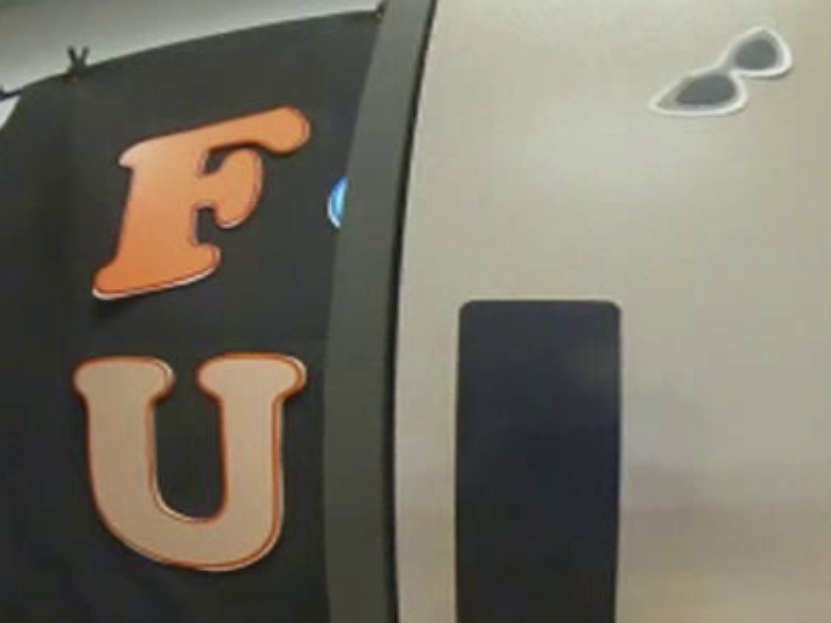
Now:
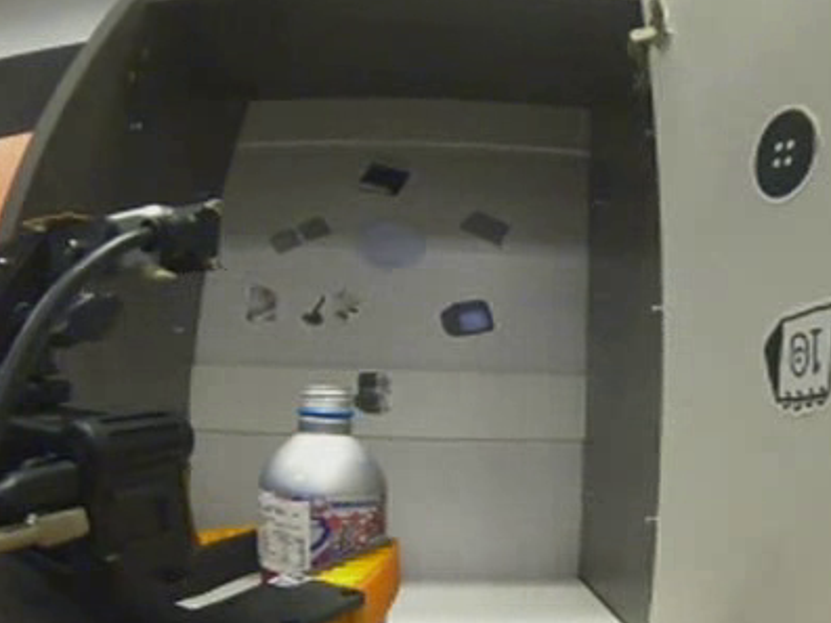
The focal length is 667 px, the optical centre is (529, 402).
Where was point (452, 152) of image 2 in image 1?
hidden
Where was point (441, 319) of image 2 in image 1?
hidden
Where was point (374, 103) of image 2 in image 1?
hidden
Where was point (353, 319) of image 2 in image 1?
hidden
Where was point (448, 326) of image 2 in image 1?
hidden
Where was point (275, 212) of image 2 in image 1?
hidden
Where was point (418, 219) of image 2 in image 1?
hidden
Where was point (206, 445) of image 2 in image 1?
hidden
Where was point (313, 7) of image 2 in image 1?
out of view
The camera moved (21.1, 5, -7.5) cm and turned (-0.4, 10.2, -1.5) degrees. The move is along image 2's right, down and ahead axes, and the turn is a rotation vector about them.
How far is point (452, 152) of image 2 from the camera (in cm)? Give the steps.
Same point in image 1: hidden, so can't triangulate
Estimated depth ≈ 64.4 cm
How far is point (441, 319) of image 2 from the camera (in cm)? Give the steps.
Same point in image 1: hidden, so can't triangulate
Estimated depth ≈ 63.4 cm
